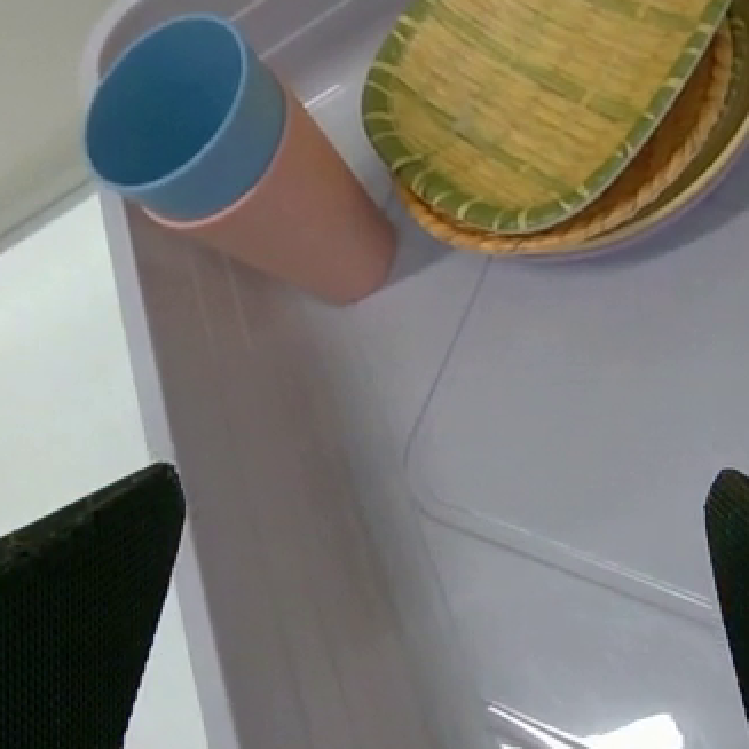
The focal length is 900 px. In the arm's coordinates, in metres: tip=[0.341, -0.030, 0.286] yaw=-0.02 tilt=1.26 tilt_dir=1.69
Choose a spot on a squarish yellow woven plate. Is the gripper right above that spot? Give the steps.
Squarish yellow woven plate: at (582, 21)
Going straight down, the gripper lands at: (724, 623)
Gap right in the image ~ -0.033 m
Gap up in the image ~ 0.284 m
Image right, in the arm's axes = (cos(yaw), sin(yaw)) = (cos(-0.02), sin(-0.02)) = (1.000, -0.020)
Image up, in the arm's axes = (-sin(yaw), cos(yaw)) = (0.020, 1.000)
Move = gap right * image right + gap up * image up = -0.033 * (1.000, -0.020) + 0.284 * (0.020, 1.000) = (-0.027, 0.285) m
New position = tip + move = (0.341, -0.030) + (-0.027, 0.285) = (0.314, 0.255) m
Distance to move = sqrt((-0.027)**2 + 0.285**2) = 0.286 m
Lined up (within 0.02 m)? 0.286 >= 0.02, so no
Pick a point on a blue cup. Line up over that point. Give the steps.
Blue cup: at (184, 113)
Going straight down, the gripper lands at: (724, 623)
Gap right in the image ~ -0.204 m
Gap up in the image ~ 0.226 m
Image right, in the arm's axes = (cos(yaw), sin(yaw)) = (cos(-0.02), sin(-0.02)) = (1.000, -0.020)
Image up, in the arm's axes = (-sin(yaw), cos(yaw)) = (0.020, 1.000)
Move = gap right * image right + gap up * image up = -0.204 * (1.000, -0.020) + 0.226 * (0.020, 1.000) = (-0.199, 0.230) m
New position = tip + move = (0.341, -0.030) + (-0.199, 0.230) = (0.142, 0.200) m
Distance to move = sqrt((-0.199)**2 + 0.230**2) = 0.304 m
Already lined up (within 0.02 m)? 0.304 >= 0.02, so no
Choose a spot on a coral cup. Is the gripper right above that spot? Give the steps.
Coral cup: at (314, 225)
Going straight down, the gripper lands at: (724, 623)
Gap right in the image ~ -0.160 m
Gap up in the image ~ 0.181 m
Image right, in the arm's axes = (cos(yaw), sin(yaw)) = (cos(-0.02), sin(-0.02)) = (1.000, -0.020)
Image up, in the arm's axes = (-sin(yaw), cos(yaw)) = (0.020, 1.000)
Move = gap right * image right + gap up * image up = -0.160 * (1.000, -0.020) + 0.181 * (0.020, 1.000) = (-0.156, 0.184) m
New position = tip + move = (0.341, -0.030) + (-0.156, 0.184) = (0.185, 0.154) m
Distance to move = sqrt((-0.156)**2 + 0.184**2) = 0.241 m
Lined up (within 0.02 m)? 0.241 >= 0.02, so no
